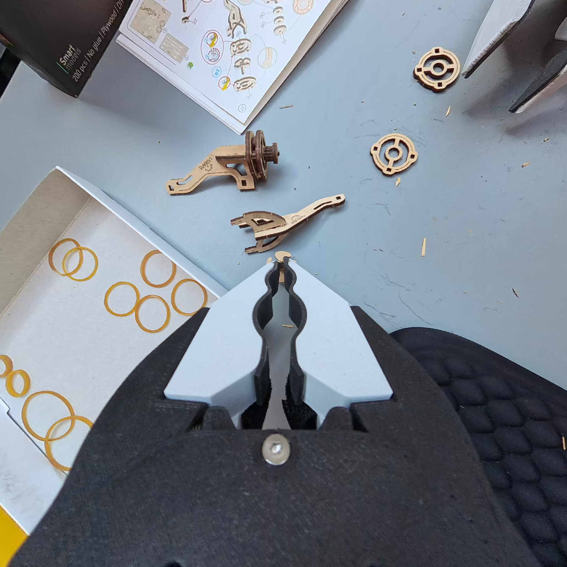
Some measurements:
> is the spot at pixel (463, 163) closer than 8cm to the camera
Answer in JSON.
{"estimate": false}
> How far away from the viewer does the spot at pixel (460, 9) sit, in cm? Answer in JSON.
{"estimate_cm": 17.5}
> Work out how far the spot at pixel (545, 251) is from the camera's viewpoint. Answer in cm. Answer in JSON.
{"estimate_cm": 15.8}
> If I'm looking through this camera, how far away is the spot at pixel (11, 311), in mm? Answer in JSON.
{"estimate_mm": 191}
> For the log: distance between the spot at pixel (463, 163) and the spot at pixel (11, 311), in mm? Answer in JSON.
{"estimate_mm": 362}
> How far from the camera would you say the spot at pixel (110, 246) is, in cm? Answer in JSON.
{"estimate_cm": 18.8}
